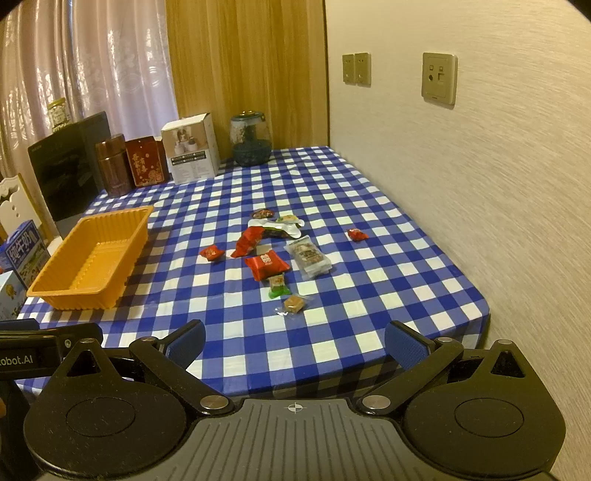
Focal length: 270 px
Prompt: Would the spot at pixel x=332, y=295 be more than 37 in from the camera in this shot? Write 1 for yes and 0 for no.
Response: 0

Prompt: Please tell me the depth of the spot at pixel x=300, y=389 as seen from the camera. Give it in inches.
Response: 11.7 in

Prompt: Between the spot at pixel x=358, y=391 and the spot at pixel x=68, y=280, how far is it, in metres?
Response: 0.582 m

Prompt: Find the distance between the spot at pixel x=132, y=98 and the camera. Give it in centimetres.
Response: 131.4 cm

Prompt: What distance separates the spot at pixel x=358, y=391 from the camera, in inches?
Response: 12.9 in

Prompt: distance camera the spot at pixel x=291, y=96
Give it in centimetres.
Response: 82.5 cm

